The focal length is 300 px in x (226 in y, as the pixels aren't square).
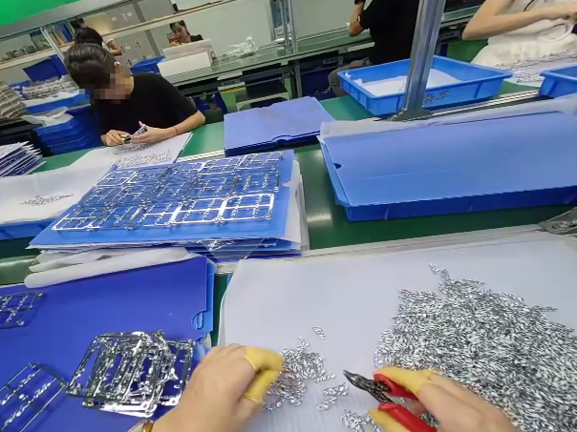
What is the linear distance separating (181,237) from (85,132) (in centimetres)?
265.2

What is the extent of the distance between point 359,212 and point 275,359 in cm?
38.8

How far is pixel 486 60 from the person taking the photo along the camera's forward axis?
56.09 inches

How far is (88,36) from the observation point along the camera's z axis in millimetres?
996

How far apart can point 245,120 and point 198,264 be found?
88.8 centimetres

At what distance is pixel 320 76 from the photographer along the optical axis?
3.04 metres

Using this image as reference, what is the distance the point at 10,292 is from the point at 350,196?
0.67 m

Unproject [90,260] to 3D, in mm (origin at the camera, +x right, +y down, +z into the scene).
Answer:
(-393, 116, 521)

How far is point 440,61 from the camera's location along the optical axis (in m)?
1.27

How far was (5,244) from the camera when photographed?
94.5 centimetres

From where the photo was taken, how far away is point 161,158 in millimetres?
1020

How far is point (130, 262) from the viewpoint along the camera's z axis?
502 millimetres

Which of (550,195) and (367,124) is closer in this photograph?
(550,195)

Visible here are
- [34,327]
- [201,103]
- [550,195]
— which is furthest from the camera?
[201,103]

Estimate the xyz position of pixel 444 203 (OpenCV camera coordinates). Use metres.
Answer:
(0.254, -0.022, 0.561)

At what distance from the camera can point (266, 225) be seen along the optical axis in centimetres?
47.3

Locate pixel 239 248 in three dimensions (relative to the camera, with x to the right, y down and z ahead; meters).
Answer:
(-0.078, 0.069, 0.448)

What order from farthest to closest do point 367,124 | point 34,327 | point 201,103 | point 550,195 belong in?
point 201,103, point 367,124, point 550,195, point 34,327

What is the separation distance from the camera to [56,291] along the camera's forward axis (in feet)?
1.52

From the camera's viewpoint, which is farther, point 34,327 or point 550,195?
point 550,195

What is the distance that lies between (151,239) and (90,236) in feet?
0.45

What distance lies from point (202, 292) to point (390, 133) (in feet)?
2.11

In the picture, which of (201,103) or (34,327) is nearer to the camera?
(34,327)
